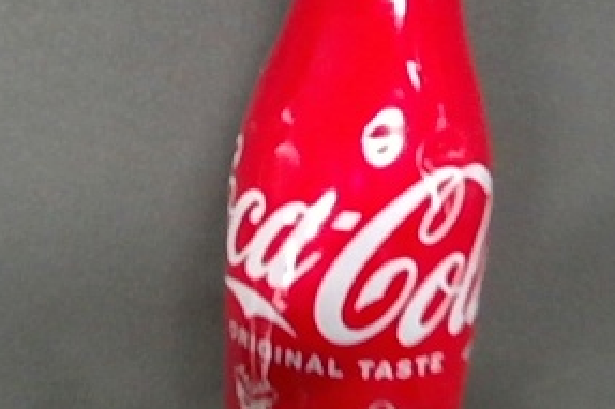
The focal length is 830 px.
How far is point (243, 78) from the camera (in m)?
0.181
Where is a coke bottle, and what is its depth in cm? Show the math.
Position in the image: (352, 290)
Edges: (228, 205), (487, 221)
Apparent size = √((487 − 228)² + (221 − 205)²) = 259 px
True size ≈ 4.8 cm
Depth = focal length × true size ÷ apparent size = 830 × 4.8 ÷ 259 = 15.4 cm
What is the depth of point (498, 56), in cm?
18.3
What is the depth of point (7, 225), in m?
0.184
